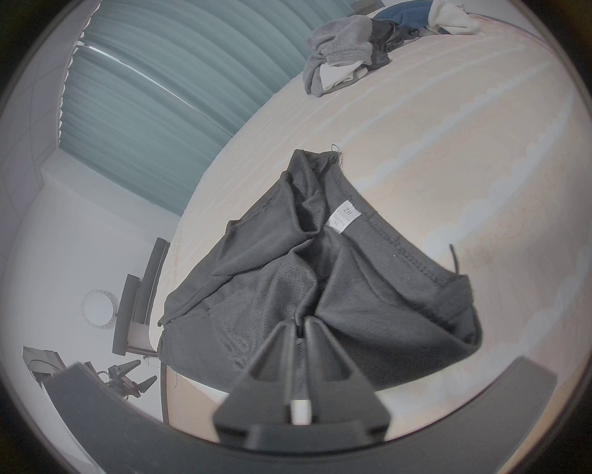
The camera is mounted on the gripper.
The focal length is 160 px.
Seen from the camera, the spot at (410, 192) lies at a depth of 102 mm.
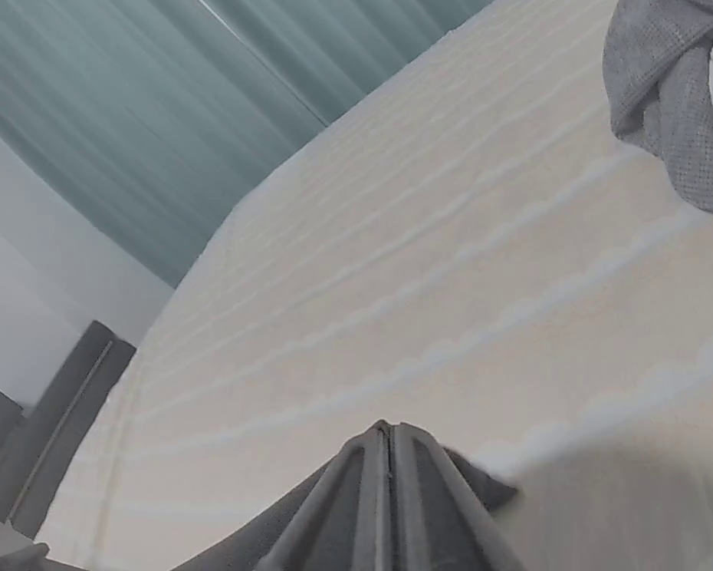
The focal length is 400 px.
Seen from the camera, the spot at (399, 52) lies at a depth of 1171 mm.
